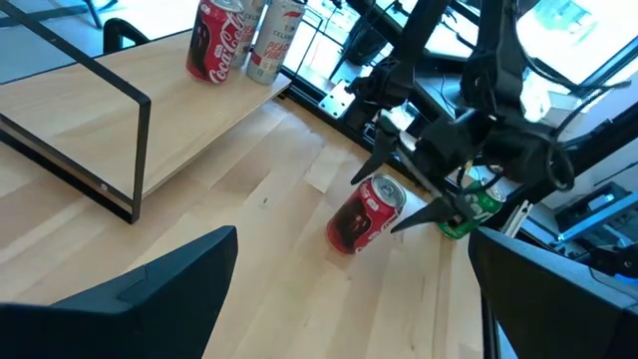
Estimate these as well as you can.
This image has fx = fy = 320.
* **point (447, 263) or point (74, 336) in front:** point (74, 336)
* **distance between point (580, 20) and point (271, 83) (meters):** 3.573
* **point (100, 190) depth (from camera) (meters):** 0.351
